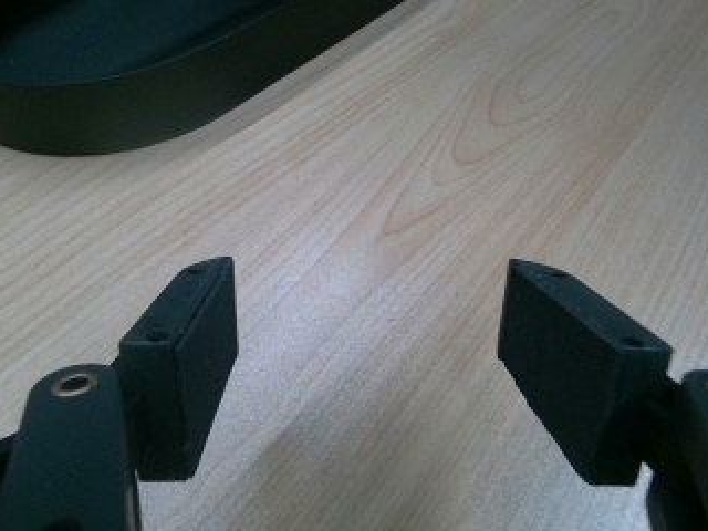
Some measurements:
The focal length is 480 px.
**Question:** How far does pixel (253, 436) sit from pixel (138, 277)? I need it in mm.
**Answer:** It's about 65 mm.

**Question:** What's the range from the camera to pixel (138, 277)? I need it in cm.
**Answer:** I'd say 14.9 cm.

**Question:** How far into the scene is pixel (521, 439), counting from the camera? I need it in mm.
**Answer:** Around 123 mm.

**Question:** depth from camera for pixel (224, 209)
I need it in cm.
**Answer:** Depth: 16.8 cm.

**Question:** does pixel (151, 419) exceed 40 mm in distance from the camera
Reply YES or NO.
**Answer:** YES

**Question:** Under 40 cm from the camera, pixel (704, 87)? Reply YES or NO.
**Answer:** YES

